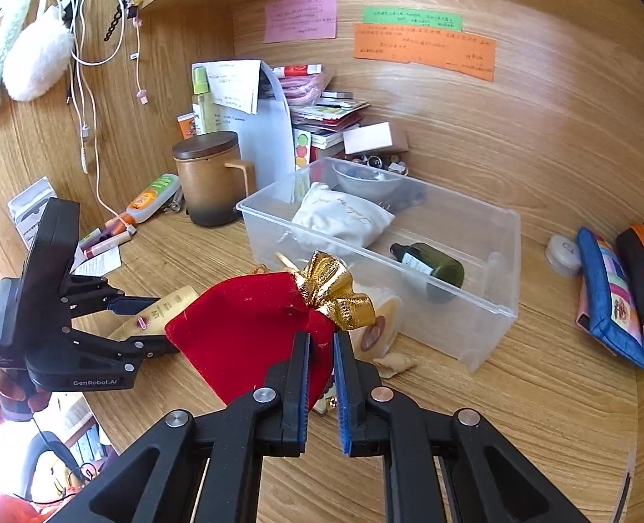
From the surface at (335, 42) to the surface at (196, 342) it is 45.0 cm.
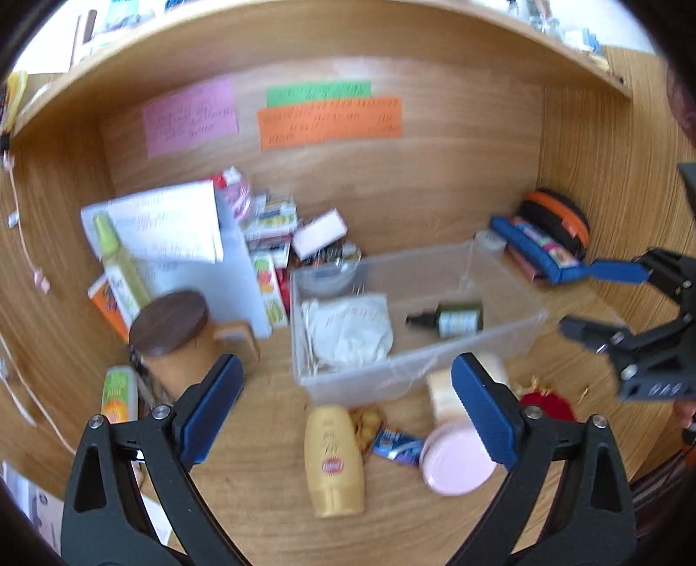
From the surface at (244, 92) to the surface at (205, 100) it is 5.6 cm.
